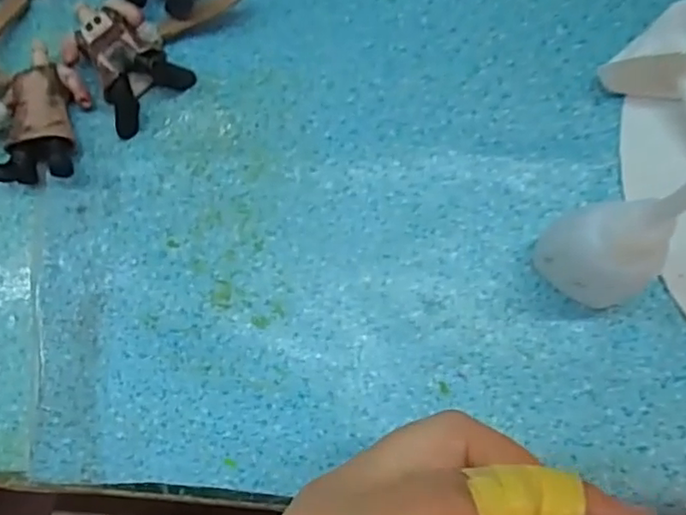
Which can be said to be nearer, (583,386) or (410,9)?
(583,386)

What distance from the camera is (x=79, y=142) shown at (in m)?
0.259

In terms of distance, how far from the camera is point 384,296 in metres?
0.240

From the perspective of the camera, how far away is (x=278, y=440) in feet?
0.748

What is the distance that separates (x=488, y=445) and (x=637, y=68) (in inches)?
6.15

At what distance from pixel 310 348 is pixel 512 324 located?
0.077 meters

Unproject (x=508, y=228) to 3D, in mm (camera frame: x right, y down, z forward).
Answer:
(63, -10, 244)

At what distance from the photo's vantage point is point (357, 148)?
25.3 cm

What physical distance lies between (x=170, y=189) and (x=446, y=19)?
13.3 cm

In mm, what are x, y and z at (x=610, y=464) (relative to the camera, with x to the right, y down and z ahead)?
(95, 74, 223)

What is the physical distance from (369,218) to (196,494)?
0.128m

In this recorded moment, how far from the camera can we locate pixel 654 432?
0.736 feet

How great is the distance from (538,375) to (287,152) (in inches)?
5.14

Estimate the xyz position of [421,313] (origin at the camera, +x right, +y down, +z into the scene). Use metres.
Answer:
(0.030, 0.022, 0.238)

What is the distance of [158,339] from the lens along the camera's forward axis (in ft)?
0.784

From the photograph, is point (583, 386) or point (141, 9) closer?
point (583, 386)

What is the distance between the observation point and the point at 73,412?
23.4 centimetres

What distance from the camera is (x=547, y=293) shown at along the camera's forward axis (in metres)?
0.238

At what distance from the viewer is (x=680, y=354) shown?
0.230m

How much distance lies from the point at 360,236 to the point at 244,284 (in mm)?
50
